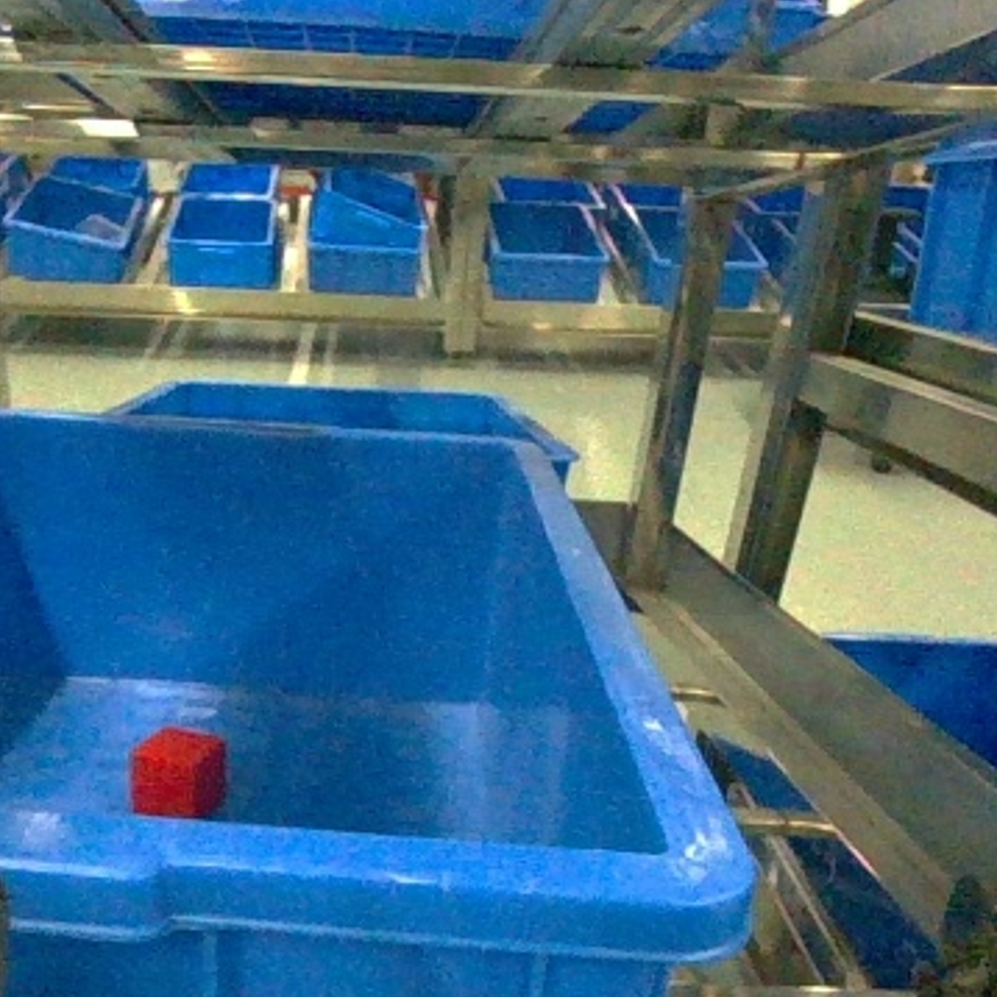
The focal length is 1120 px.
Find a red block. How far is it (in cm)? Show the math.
Pixel: (182, 764)
Edge pixels: (132, 772), (224, 772)
Apparent size = 224 - 132 = 92 px
Physical size ≈ 4.5 cm
Depth = focal length * physical size / apparent size = 1120 * 4.5 / 92 = 54.8 cm
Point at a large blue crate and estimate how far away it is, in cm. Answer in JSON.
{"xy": [366, 995], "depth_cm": 22.6}
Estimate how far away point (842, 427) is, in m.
0.975
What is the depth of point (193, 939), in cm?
22.0
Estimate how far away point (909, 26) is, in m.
0.590
